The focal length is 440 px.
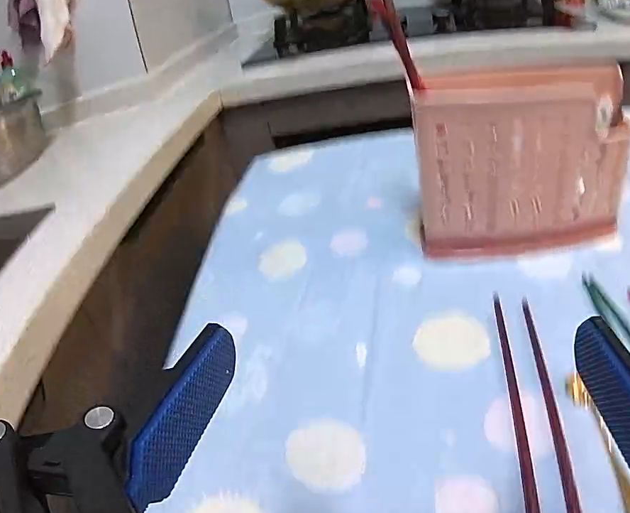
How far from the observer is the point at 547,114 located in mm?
264

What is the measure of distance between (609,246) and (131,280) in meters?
0.520

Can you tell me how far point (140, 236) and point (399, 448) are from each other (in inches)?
16.47

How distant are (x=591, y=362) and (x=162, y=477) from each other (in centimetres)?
10.6

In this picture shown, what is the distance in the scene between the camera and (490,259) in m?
0.348

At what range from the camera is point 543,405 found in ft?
0.779

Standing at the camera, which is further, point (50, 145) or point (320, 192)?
point (50, 145)

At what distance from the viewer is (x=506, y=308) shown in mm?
307

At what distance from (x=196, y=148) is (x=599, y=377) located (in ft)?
2.269

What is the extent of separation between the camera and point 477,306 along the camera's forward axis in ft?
1.034

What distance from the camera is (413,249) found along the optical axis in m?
0.384

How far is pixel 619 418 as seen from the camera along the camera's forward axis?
0.077m

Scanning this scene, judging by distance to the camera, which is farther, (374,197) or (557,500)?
(374,197)

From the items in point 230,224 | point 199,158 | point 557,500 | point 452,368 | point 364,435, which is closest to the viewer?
point 557,500

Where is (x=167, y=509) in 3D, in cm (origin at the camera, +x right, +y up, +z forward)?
(-10.4, -16.6, 24.2)

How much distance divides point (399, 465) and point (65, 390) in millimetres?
321

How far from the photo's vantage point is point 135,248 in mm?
520

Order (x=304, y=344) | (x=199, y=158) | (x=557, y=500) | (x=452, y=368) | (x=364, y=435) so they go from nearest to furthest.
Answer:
(x=557, y=500), (x=364, y=435), (x=452, y=368), (x=304, y=344), (x=199, y=158)

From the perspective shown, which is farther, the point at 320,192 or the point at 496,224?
the point at 320,192

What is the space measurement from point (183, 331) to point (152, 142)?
1.119ft

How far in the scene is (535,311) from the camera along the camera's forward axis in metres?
0.296

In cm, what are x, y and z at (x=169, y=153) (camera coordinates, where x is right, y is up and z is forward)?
(-21.4, 14.0, 59.6)

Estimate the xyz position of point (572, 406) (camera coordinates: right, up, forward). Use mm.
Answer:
(155, -101, 229)
